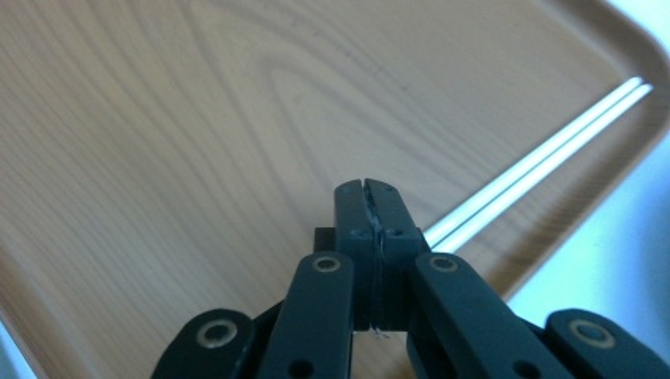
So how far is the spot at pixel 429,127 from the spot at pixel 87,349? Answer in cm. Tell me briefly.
Close to 16.5 centimetres.
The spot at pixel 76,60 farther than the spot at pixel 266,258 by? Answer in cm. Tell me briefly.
Just about 2.2 centimetres.
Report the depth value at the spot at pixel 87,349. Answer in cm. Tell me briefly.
13.5 centimetres or so.
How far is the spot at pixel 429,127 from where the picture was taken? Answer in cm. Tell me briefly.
Maybe 14.6 centimetres.
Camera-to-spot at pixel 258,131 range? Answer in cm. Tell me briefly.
Roughly 14.9 centimetres from the viewpoint.
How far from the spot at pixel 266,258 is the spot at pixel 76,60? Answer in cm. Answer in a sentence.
That's roughly 13.1 centimetres.
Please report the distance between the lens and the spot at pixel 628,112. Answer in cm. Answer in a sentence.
It's 14.3 centimetres away.
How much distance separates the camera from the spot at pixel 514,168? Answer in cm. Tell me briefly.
13.9 centimetres.
